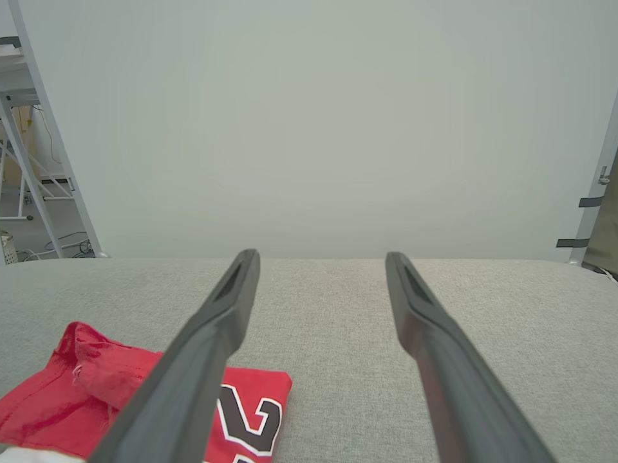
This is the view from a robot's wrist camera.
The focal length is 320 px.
which is nearer, the spot at 257,20 or the spot at 238,281
the spot at 238,281
Which of these two is further from the camera: the spot at 91,65, the spot at 127,227?
the spot at 127,227
depth from camera for the spot at 494,234
686mm
Find the depth of the spot at 319,122.
645mm
Estimate the camera's range to the spot at 534,290.
399mm
